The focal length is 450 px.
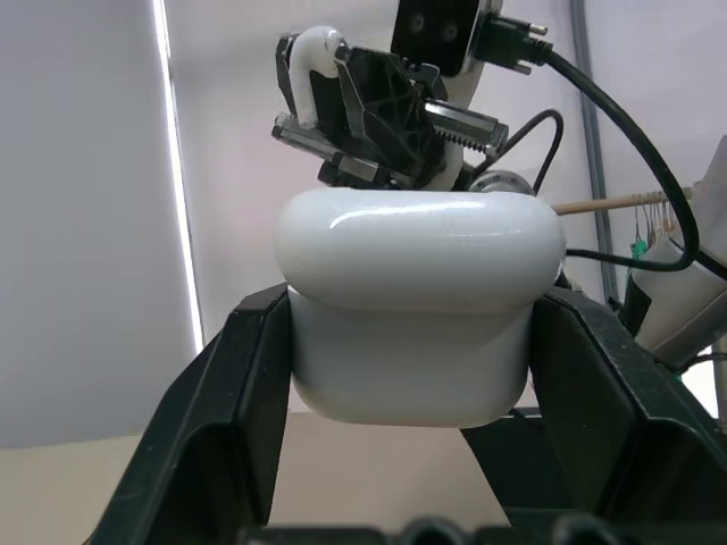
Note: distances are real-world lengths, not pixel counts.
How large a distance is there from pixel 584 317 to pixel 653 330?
326 millimetres

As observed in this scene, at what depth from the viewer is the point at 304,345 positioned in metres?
0.091

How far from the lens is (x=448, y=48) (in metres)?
0.190

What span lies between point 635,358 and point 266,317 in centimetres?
6.0

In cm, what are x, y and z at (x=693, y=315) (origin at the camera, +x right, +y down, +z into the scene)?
(23.3, 3.0, 31.4)

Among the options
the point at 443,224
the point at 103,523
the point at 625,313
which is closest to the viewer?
the point at 103,523

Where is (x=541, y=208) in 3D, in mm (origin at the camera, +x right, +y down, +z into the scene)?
(31, -11, 77)

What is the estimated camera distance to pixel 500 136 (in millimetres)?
177

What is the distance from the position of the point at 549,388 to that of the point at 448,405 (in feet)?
0.064

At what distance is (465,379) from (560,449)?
0.068ft

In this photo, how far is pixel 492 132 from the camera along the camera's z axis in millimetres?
175

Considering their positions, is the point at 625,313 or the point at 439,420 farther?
the point at 625,313

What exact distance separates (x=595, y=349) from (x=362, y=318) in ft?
0.134

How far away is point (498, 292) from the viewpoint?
77 millimetres

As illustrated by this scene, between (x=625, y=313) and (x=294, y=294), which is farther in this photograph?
(x=625, y=313)

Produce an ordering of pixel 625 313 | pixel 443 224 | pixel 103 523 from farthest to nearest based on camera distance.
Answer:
pixel 625 313 > pixel 443 224 > pixel 103 523

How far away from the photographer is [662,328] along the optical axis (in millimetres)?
333

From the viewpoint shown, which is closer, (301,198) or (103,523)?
(103,523)

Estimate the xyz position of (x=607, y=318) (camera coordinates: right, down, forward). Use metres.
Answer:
(0.040, 0.008, 0.074)

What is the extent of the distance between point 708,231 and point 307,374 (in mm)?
308

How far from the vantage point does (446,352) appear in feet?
0.290

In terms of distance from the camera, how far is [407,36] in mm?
192

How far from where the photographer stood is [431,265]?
7.6cm
